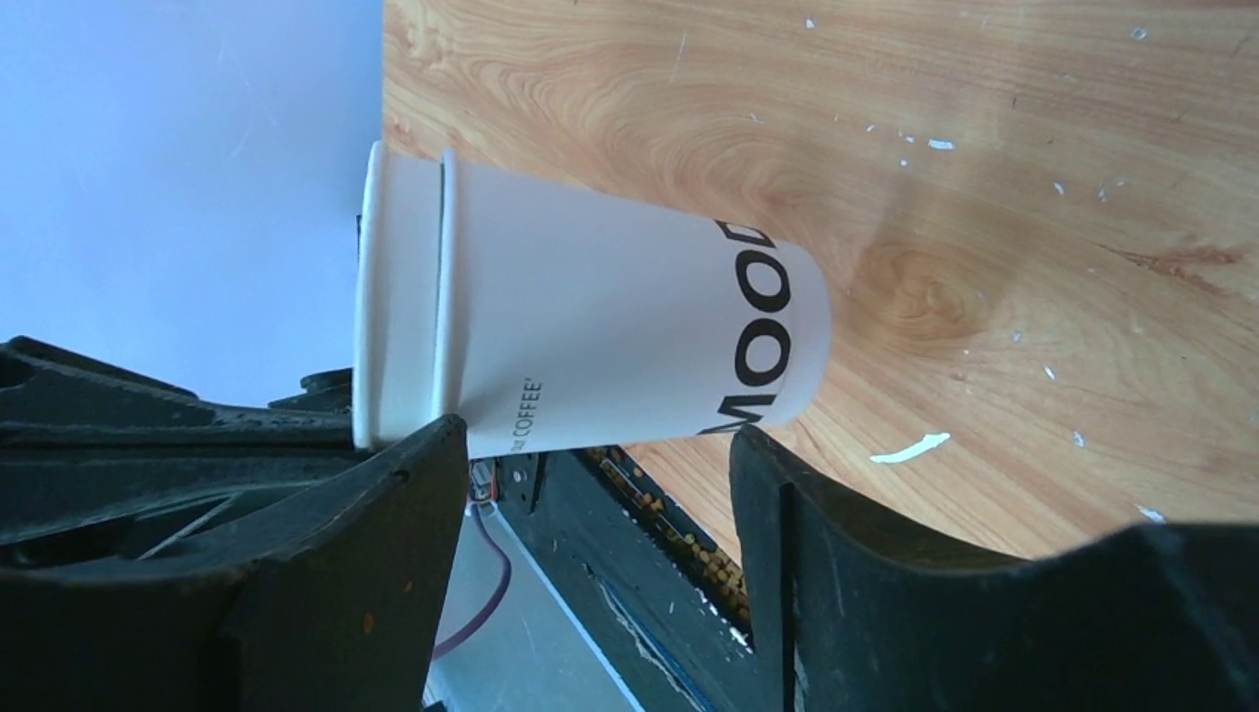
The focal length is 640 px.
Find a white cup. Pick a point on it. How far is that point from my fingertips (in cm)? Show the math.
Where the fingertips would meet: at (597, 429), depth ≈ 14.9 cm
White cup: at (584, 318), depth ≈ 15.2 cm
Ahead = object depth - fingertip depth = 15.2 - 14.9 = 0.3 cm
Right of the fingertips ≈ -0.3 cm
Down from the fingertips ≈ -2.6 cm
Straight-line distance = √(ahead² + right² + down²) = √(0.3² + (-0.3)² + (-2.6)²) = 2.6 cm
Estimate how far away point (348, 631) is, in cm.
8.6
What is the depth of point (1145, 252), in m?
0.168
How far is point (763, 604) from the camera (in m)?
0.107
